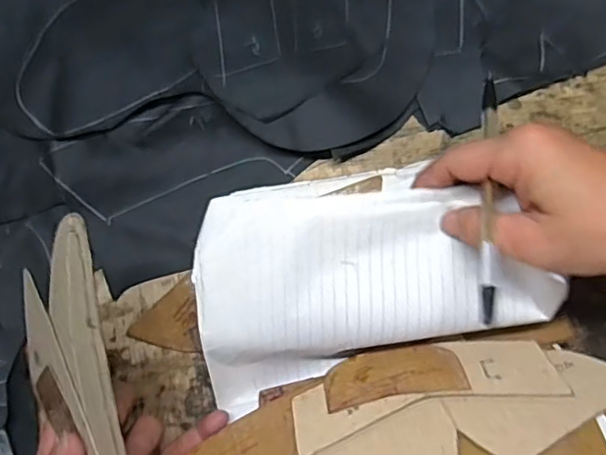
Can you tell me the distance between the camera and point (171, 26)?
1.263 feet

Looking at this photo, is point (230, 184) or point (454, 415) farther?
point (230, 184)

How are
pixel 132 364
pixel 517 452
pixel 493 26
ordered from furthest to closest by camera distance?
pixel 493 26
pixel 132 364
pixel 517 452

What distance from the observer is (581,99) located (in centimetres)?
39.5

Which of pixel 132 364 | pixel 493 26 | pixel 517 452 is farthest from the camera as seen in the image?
pixel 493 26

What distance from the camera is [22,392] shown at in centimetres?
35.2

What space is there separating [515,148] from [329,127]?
0.475 feet

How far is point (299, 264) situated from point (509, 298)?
115 mm

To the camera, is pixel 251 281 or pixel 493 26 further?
pixel 493 26

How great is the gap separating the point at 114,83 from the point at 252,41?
3.81 inches

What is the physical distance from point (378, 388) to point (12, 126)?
0.298 m

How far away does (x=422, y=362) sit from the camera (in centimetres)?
33.2

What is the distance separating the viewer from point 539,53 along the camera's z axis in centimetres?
40.1

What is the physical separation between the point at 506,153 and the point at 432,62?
5.89 inches

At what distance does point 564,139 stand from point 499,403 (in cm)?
14.2

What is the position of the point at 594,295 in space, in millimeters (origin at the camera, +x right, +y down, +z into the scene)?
(181, 42, 364)

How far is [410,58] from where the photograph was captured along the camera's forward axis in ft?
1.293

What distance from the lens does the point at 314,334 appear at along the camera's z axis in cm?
31.0

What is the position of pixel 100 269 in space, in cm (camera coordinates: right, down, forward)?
(-13.1, 2.7, 37.8)

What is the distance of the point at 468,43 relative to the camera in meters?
0.398

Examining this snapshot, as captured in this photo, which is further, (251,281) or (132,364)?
(132,364)

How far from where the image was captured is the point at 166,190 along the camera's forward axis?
1.274 feet

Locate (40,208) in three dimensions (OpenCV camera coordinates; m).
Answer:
(-0.174, -0.013, 0.388)
